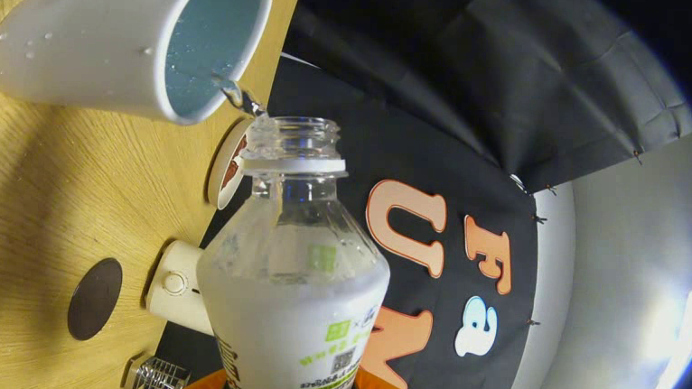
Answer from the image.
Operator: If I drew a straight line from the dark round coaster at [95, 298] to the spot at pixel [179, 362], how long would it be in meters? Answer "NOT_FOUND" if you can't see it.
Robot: 0.419
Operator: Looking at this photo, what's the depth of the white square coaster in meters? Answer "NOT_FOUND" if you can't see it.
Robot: NOT_FOUND
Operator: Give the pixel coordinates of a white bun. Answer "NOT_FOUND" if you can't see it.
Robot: NOT_FOUND
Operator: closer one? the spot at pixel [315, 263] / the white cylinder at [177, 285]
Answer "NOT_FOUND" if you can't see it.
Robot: spot at pixel [315, 263]
